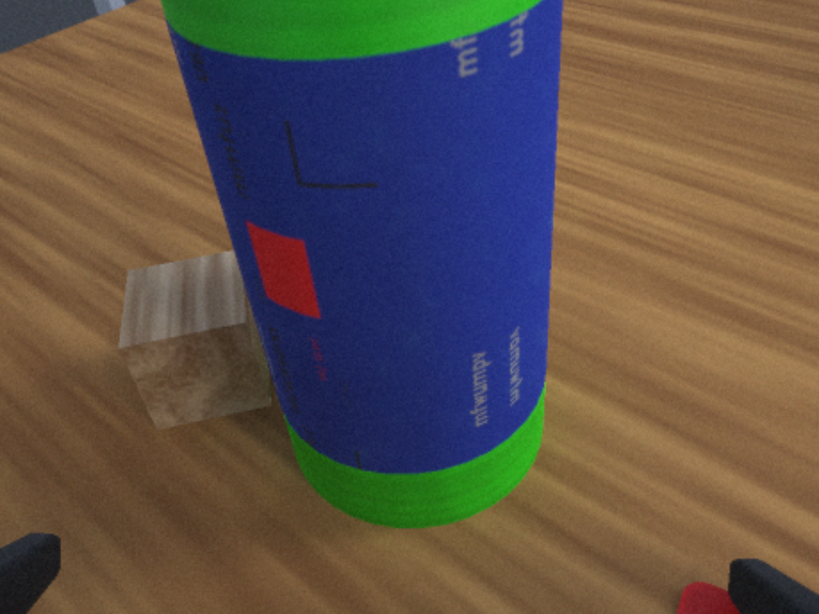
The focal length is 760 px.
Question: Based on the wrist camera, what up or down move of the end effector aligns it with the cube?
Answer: 2.7 centimeters up.

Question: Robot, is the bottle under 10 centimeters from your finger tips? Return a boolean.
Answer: True

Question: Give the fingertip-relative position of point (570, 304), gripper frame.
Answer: Looks like 3.7 centimeters right, 3.0 centimeters up and 5.7 centimeters forward.

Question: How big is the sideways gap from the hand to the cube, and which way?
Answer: 3.6 centimeters left or so.

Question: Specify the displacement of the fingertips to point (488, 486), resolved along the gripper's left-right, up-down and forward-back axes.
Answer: Looks like 1.5 centimeters right, 0.6 centimeters up and 1.4 centimeters forward.

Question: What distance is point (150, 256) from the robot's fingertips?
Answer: 11.2 centimeters away.

